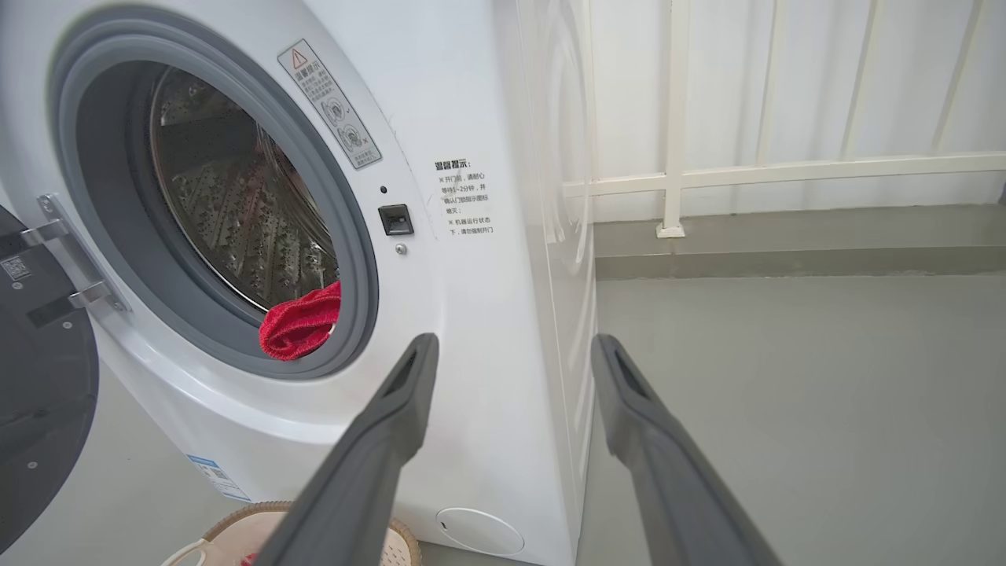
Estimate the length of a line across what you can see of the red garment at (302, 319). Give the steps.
Real size: about 5.3 cm
Edge pixels: (294, 299), (314, 349)
Size in the image = sqrt((314 - 294)^2 + (349 - 299)^2) = 54 px
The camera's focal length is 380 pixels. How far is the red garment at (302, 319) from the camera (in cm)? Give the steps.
Distance = focal length * real size / size in the image = 380 * 5.3 / 54 = 37.3 cm
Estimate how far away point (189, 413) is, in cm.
47.0
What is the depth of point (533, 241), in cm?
24.5
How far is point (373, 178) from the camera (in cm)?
26.0
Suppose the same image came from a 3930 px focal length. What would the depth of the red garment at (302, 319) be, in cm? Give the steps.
Distance = focal length * real size / size in the image = 3930 * 5.3 / 54 = 385.7 cm
